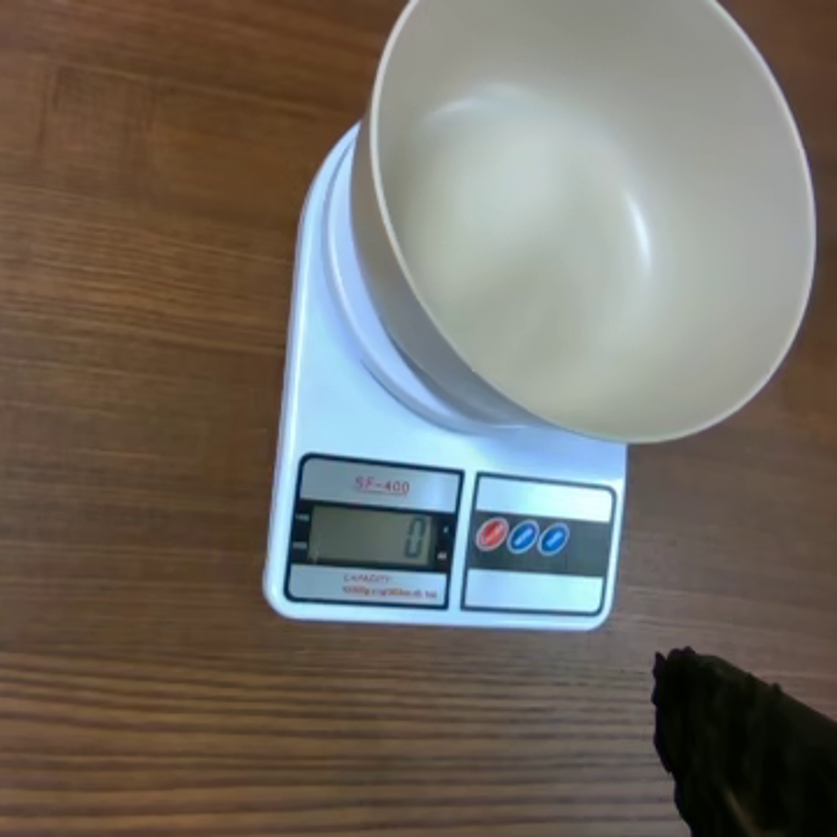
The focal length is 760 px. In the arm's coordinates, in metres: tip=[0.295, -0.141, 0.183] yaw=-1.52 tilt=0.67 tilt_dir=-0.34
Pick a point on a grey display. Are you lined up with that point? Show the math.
Grey display: at (361, 535)
Spot straight below the gripper: (167, 586)
Error right in the image ≈ 0.069 m
Error up in the image ≈ 0.020 m
Image right, in the arm's axes = (cos(yaw), sin(yaw)) = (cos(-1.52), sin(-1.52)) = (0.051, -0.999)
Image up, in the arm's axes = (-sin(yaw), cos(yaw)) = (0.999, 0.051)
Move = error right × image right + error up × image up = 0.069 × (0.051, -0.999) + 0.020 × (0.999, 0.051) = (0.023, -0.068) m
Target = tip + move = (0.295, -0.141) + (0.023, -0.068) = (0.318, -0.209) m
Length of the move = √(0.023² + (-0.068)²) = 0.072 m
Lined up (within 0.02 m)? 0.072 ≥ 0.02, so no
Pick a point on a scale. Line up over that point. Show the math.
Scale: at (445, 508)
Spot straight below the gripper: (167, 586)
Error right in the image ≈ 0.104 m
Error up in the image ≈ 0.031 m
Image right, in the arm's axes = (cos(yaw), sin(yaw)) = (cos(-1.52), sin(-1.52)) = (0.051, -0.999)
Image up, in the arm's axes = (-sin(yaw), cos(yaw)) = (0.999, 0.051)
Move = error right × image right + error up × image up = 0.104 × (0.051, -0.999) + 0.031 × (0.999, 0.051) = (0.036, -0.102) m
Target = tip + move = (0.295, -0.141) + (0.036, -0.102) = (0.331, -0.243) m
Length of the move = √(0.036² + (-0.102)²) = 0.108 m
Lined up before moving (within 0.02 m)? 0.108 ≥ 0.02, so no
